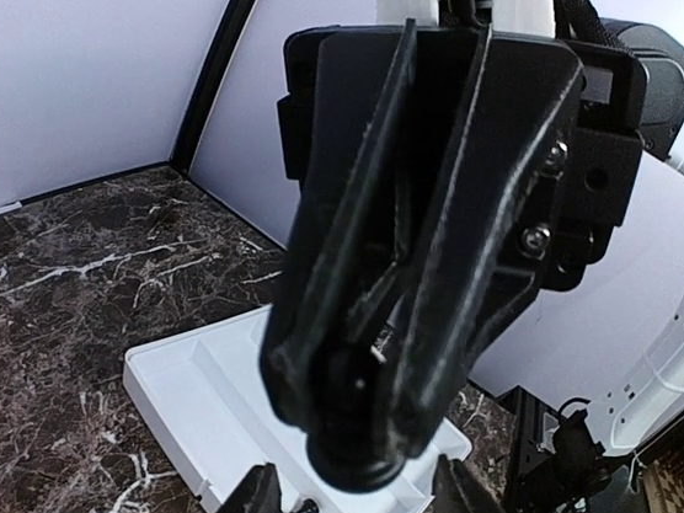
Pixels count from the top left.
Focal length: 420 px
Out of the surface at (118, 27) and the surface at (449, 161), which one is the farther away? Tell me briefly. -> Probably the surface at (118, 27).
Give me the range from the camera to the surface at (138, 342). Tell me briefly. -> About 391 millimetres.
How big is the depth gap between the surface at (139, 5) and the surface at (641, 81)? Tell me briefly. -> Just about 374 millimetres.
